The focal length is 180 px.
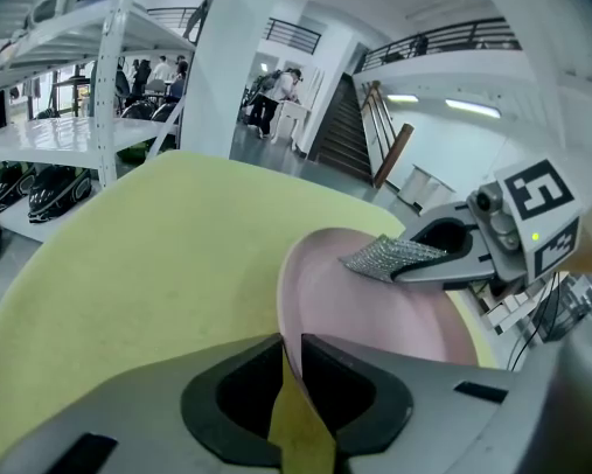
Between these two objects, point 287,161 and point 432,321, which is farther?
point 287,161

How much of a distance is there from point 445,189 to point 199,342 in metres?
3.750

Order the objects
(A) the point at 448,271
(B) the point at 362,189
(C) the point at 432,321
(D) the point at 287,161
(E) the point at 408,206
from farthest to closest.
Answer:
(E) the point at 408,206 > (B) the point at 362,189 > (D) the point at 287,161 > (C) the point at 432,321 > (A) the point at 448,271

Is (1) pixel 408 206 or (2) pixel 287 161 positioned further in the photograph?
(1) pixel 408 206

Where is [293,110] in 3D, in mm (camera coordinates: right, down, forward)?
(-25, -2169, 2680)

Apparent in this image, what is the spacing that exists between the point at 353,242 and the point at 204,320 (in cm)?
17.4

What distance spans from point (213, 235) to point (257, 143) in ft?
9.153

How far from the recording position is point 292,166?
2.134 metres

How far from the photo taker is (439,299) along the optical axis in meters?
0.193

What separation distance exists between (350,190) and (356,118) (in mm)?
2549

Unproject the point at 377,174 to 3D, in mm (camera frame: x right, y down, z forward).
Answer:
(1508, -1167, 3044)

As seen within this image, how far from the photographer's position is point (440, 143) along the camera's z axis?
2.842 meters

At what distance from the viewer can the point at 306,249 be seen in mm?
166

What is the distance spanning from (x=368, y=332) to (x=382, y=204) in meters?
2.596

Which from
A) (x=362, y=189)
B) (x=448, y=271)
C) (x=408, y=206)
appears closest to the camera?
(x=448, y=271)

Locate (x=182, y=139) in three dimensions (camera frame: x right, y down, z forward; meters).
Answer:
(-0.540, -0.482, 0.708)

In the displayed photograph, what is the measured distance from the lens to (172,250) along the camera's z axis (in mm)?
147

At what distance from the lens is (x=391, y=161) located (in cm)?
283.8

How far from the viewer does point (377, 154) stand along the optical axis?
10.606 feet

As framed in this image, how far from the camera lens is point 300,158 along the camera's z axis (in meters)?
2.605

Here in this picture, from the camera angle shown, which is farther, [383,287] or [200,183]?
[200,183]

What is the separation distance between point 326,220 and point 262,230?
0.430ft

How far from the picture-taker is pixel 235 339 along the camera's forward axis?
0.368 ft
